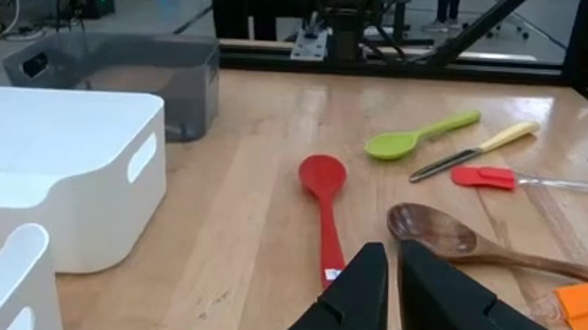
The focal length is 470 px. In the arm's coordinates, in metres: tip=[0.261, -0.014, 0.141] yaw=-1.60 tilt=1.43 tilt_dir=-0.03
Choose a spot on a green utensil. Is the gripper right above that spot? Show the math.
Green utensil: pixel (390, 146)
Going straight down, the gripper lands: below the picture
Offset right in the picture ≈ 0.042 m
Offset up in the picture ≈ 0.353 m
Picture right, in the arm's axes = (cos(yaw), sin(yaw)) = (cos(-1.60), sin(-1.60)) = (-0.029, -1.000)
Picture up, in the arm's axes = (-sin(yaw), cos(yaw)) = (1.000, -0.029)
Move = offset right · picture right + offset up · picture up = 0.042 · (-0.029, -1.000) + 0.353 · (1.000, -0.029) = (0.352, -0.052) m
Goal = tip + move = (0.261, -0.014) + (0.352, -0.052) = (0.613, -0.066) m
Distance to move = √(0.352² + (-0.052)²) = 0.356 m
Lined up (within 0.02 m)? 0.356 ≥ 0.02, so no
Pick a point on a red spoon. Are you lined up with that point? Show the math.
Red spoon: pixel (322, 172)
Going straight down, the gripper lands: below the picture
Offset right in the picture ≈ -0.024 m
Offset up in the picture ≈ 0.290 m
Picture right, in the arm's axes = (cos(yaw), sin(yaw)) = (cos(-1.60), sin(-1.60)) = (-0.029, -1.000)
Picture up, in the arm's axes = (-sin(yaw), cos(yaw)) = (1.000, -0.029)
Move = offset right · picture right + offset up · picture up = -0.024 · (-0.029, -1.000) + 0.290 · (1.000, -0.029) = (0.291, 0.016) m
Goal = tip + move = (0.261, -0.014) + (0.291, 0.016) = (0.552, 0.002) m
Distance to move = √(0.291² + 0.016²) = 0.291 m
Lined up (within 0.02 m)? 0.291 ≥ 0.02, so no
